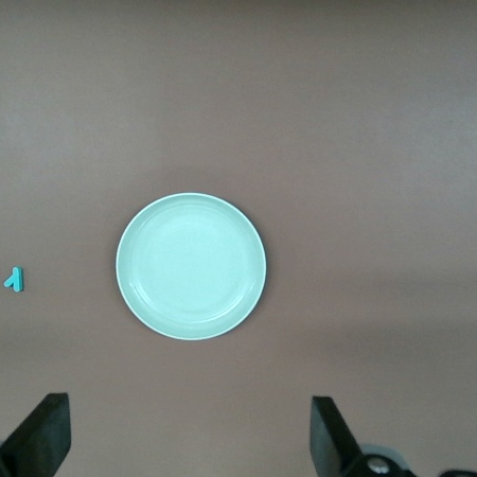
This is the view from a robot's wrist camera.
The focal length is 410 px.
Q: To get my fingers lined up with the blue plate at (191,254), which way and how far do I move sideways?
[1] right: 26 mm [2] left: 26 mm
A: [2] left: 26 mm
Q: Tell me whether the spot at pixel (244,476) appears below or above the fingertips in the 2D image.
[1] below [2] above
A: [1] below
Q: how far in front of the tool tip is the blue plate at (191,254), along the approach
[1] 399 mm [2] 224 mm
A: [1] 399 mm
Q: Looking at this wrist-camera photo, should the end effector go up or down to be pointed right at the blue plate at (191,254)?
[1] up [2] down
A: [1] up
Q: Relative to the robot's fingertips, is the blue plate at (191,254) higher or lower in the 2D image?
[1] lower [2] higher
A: [2] higher
